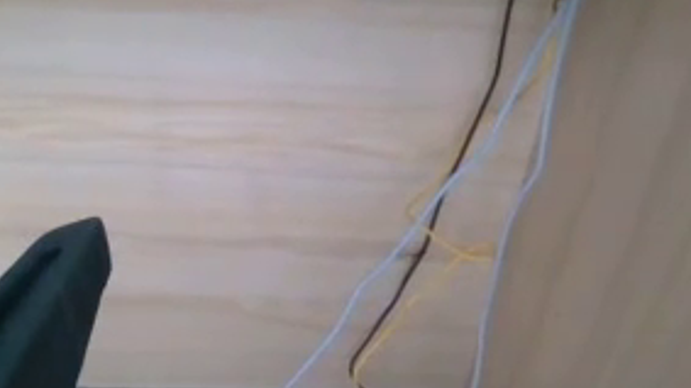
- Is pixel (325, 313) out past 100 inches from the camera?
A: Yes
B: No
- B: No
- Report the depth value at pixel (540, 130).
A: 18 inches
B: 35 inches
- B: 35 inches
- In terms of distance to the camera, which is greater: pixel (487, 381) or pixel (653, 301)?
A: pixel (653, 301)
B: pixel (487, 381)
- B: pixel (487, 381)
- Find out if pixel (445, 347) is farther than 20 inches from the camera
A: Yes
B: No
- A: Yes
